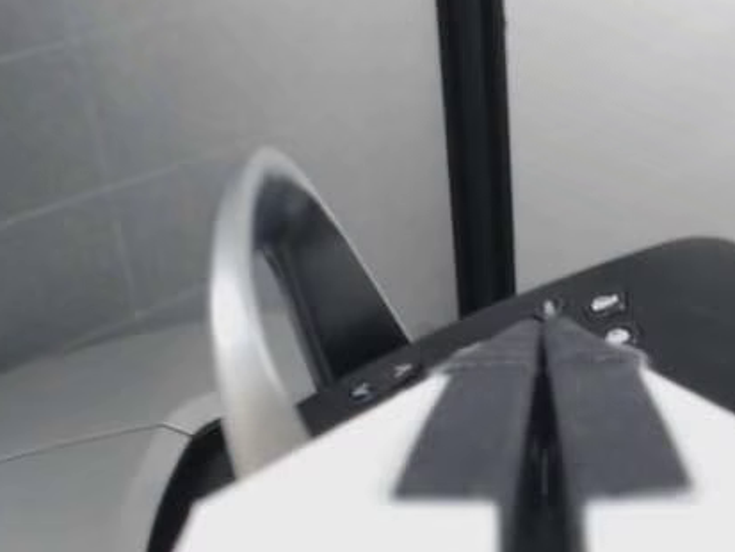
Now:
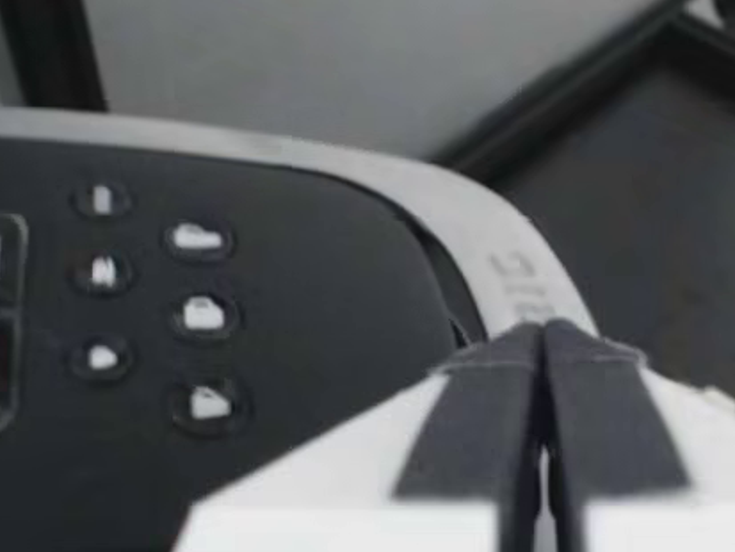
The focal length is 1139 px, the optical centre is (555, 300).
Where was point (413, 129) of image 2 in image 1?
hidden
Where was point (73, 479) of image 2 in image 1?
out of view
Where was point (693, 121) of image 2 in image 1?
out of view
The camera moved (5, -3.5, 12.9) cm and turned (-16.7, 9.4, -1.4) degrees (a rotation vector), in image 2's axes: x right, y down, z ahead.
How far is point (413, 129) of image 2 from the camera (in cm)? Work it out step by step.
Same point in image 1: hidden, so can't triangulate
Depth by eye: about 58.3 cm
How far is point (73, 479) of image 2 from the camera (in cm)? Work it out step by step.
Same point in image 1: out of view, so can't triangulate
Depth by eye: about 13.9 cm
